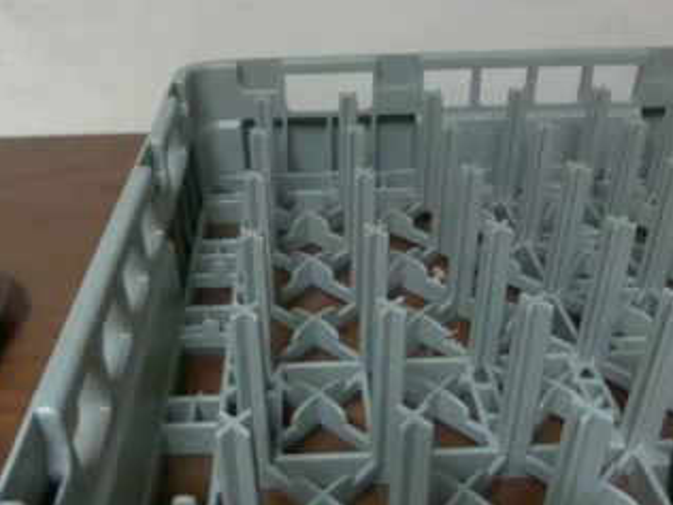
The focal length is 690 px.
**Question:** Depth of point 505,24 minus depth of point 307,148?
A: 83 millimeters
B: 59 millimeters
C: 42 millimeters
**Answer:** A

**Question:** Depth of point 88,156 minus depth of point 15,286?
A: 149 millimeters
B: 696 millimeters
C: 323 millimeters
D: 1503 millimeters
**Answer:** A

**Question:** Depth of point 107,67 minus depth of point 382,58?
A: 64 millimeters
B: 33 millimeters
C: 122 millimeters
D: 233 millimeters
**Answer:** C

**Question:** Please compute the straight-line distance between point 567,86 and point 88,156.
A: 378 millimeters
B: 249 millimeters
**Answer:** A

**Question:** Range to point 567,86?
A: 281 millimeters
B: 479 millimeters
**Answer:** B

**Question:** What is the distance between point 382,58 and point 107,67, measured point to point?
A: 62 millimeters
B: 30 millimeters
C: 255 millimeters
D: 126 millimeters
**Answer:** C

